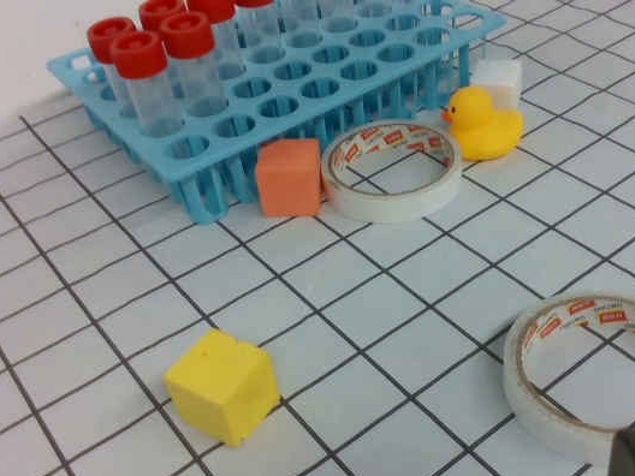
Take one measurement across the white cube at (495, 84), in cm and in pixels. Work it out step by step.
Actual span ≈ 3.4 cm
Edges: (472, 84), (521, 84)
Span in the image = 521 − 472 = 49 px
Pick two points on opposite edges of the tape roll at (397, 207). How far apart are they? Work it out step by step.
Actual span ≈ 8.8 cm
Edges: (321, 171), (461, 171)
Span in the image = 461 − 321 = 140 px
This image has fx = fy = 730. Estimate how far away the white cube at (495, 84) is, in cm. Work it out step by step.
Depth = focal length × actual span ÷ span in the image = 730 × 3.4 ÷ 49 = 50.7 cm
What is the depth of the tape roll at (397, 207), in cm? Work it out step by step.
Depth = focal length × actual span ÷ span in the image = 730 × 8.8 ÷ 140 = 45.9 cm
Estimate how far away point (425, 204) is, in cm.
44.8
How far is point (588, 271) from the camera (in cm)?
40.8
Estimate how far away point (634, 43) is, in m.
0.60
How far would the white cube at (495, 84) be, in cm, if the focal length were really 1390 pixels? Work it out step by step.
Depth = focal length × actual span ÷ span in the image = 1390 × 3.4 ÷ 49 = 96.4 cm
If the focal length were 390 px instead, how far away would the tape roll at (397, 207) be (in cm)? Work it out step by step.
Depth = focal length × actual span ÷ span in the image = 390 × 8.8 ÷ 140 = 24.5 cm
